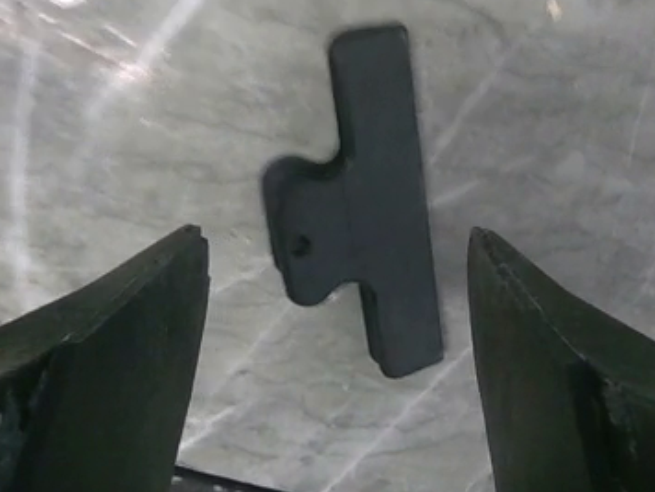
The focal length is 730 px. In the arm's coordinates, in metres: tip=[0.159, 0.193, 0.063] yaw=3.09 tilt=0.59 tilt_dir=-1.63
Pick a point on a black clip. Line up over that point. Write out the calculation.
Black clip: pixel (350, 216)
Going straight down, the gripper lands at: (342, 174)
Offset right in the image ≈ 0.003 m
Offset up in the image ≈ -0.012 m
Image right, in the arm's axes = (cos(yaw), sin(yaw)) = (cos(3.09), sin(3.09)) = (-0.999, 0.052)
Image up, in the arm's axes = (-sin(yaw), cos(yaw)) = (-0.052, -0.999)
Move = offset right · image right + offset up · image up = 0.003 · (-0.999, 0.052) + (-0.012) · (-0.052, -0.999) = (-0.002, 0.012) m
Target = tip + move = (0.159, 0.193) + (-0.002, 0.012) = (0.157, 0.205) m
Distance to move = √((-0.002)² + 0.012²) = 0.012 m
Lined up to begin with (within 0.02 m)? 0.012 < 0.02, so yes
